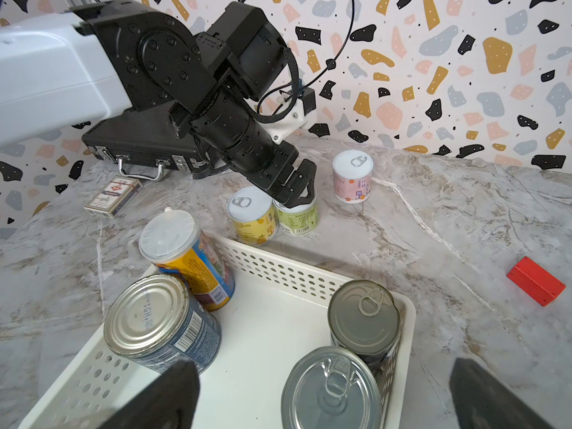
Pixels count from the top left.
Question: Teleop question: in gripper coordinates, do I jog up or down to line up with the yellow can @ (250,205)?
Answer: In the gripper's own frame, the vertical direction toward the yellow can @ (250,205) is down.

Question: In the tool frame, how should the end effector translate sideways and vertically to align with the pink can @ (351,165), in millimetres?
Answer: The sideways and vertical offset from the gripper's axis to the pink can @ (351,165) is 42 millimeters to the right and 51 millimeters down.

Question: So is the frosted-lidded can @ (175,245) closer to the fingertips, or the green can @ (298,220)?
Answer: The frosted-lidded can is nearest.

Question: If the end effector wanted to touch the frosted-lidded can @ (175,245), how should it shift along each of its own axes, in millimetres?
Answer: It's 169 millimeters to the left, 69 millimeters down and 191 millimeters forward.

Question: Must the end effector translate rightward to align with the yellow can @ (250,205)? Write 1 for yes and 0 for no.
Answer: 0

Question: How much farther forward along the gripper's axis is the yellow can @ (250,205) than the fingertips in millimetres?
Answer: 348 millimeters or so.

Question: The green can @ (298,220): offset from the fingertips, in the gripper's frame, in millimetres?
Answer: The TCP reaches the green can @ (298,220) after a tool-frame translation of 50 millimeters to the left, 114 millimeters down and 339 millimeters forward.

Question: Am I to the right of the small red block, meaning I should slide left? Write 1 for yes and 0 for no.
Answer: 0

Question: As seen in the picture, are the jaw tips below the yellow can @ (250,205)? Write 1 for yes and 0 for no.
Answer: 1.

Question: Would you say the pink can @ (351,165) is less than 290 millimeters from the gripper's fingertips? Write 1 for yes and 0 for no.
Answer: 0

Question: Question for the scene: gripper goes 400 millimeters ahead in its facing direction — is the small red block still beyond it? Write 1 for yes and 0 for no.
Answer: 0

